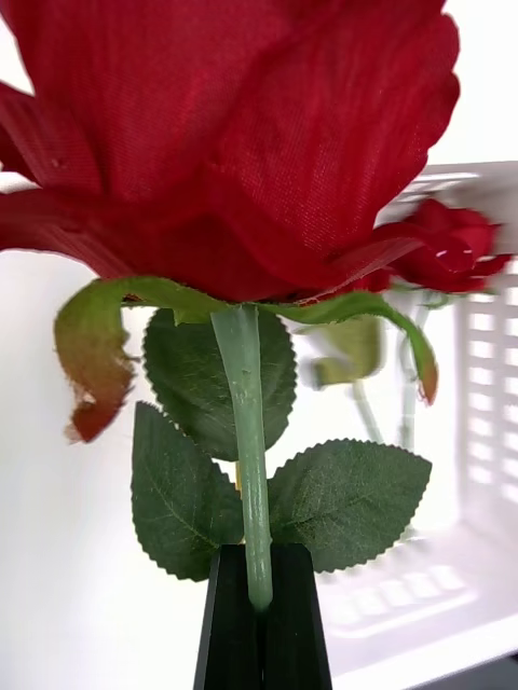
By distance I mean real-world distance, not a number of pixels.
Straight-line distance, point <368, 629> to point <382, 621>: 14 mm.
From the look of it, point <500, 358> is 356 mm from the camera.
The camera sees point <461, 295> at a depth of 386 mm.
